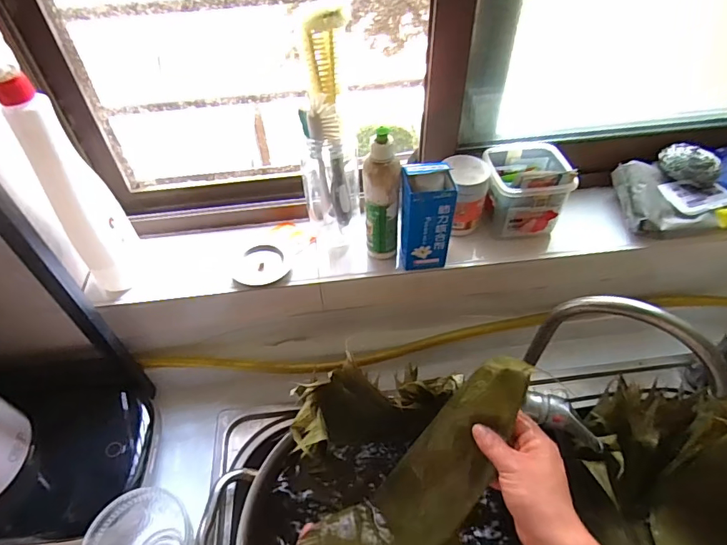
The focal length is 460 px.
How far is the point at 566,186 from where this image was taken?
573mm

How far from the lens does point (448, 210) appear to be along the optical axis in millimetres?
526

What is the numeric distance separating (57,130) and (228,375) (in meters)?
0.390

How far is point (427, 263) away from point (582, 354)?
292 millimetres

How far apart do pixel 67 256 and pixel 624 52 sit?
958 millimetres

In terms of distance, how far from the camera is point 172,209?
699mm

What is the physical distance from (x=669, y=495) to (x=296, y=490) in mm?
483

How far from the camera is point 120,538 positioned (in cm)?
51.1

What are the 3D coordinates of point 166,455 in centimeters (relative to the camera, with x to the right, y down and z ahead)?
(-27.6, 25.6, 63.3)

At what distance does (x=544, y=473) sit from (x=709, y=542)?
38.1 centimetres

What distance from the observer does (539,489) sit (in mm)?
381

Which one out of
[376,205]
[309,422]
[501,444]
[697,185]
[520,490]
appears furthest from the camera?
[697,185]

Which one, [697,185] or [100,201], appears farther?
[697,185]

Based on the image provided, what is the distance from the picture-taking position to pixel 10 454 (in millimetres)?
518

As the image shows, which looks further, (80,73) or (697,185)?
(697,185)

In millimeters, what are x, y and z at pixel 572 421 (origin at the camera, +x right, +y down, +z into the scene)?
(260, 186, 574)

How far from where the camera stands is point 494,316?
0.691m

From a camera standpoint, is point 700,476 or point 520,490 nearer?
point 520,490

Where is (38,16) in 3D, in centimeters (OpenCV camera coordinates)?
(-35.3, -27.8, 48.8)

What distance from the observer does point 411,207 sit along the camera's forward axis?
20.66 inches

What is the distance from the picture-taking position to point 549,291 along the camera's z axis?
2.131 ft

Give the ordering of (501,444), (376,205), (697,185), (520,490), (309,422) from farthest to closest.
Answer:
(697,185)
(376,205)
(309,422)
(501,444)
(520,490)

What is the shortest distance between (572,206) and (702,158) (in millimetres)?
172
